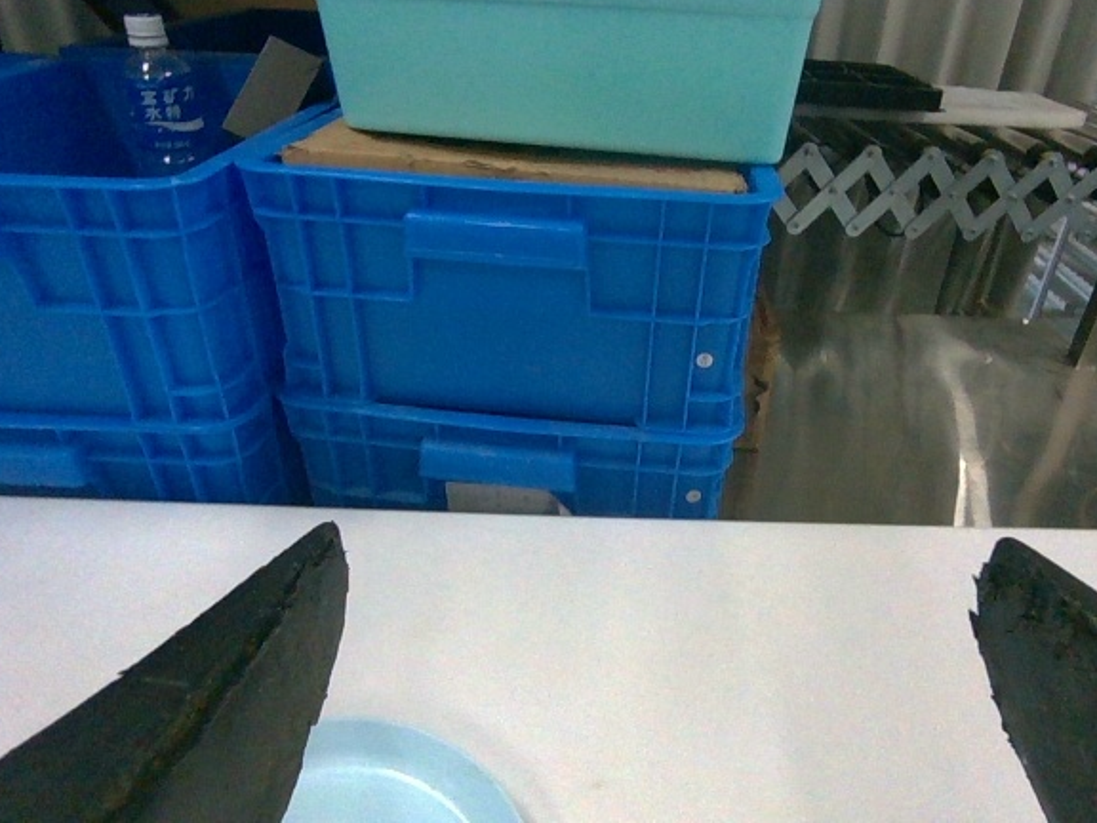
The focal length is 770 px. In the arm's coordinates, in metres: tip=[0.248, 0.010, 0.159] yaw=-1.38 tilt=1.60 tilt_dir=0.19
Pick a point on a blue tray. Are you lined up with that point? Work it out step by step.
Blue tray: at (400, 780)
Where the gripper would land, going straight down: below the picture
Gap right in the picture ≈ -0.089 m
Gap up in the picture ≈ 0.131 m
Picture right, in the arm's axes = (cos(yaw), sin(yaw)) = (cos(-1.38), sin(-1.38)) = (0.190, -0.982)
Picture up, in the arm's axes = (-sin(yaw), cos(yaw)) = (0.982, 0.190)
Move = gap right · picture right + gap up · picture up = -0.089 · (0.190, -0.982) + 0.131 · (0.982, 0.190) = (0.112, 0.112) m
New position = tip + move = (0.248, 0.010) + (0.112, 0.112) = (0.360, 0.122) m
Length of the move = √(0.112² + 0.112²) = 0.158 m
Lined up (within 0.02 m)? 0.158 ≥ 0.02, so no
